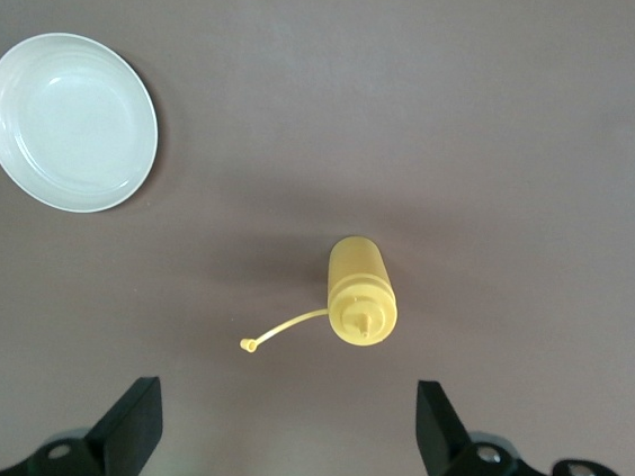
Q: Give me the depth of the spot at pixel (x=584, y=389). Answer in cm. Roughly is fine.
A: 59 centimetres
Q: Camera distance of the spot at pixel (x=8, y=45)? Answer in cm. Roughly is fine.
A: 50 centimetres
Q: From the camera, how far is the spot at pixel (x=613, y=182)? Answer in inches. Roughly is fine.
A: 20 inches
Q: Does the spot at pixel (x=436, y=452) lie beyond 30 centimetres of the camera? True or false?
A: False
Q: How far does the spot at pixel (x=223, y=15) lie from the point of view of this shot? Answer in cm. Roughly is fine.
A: 48 centimetres
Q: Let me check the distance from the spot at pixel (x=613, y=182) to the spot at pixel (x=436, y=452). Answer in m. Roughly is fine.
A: 0.53 metres
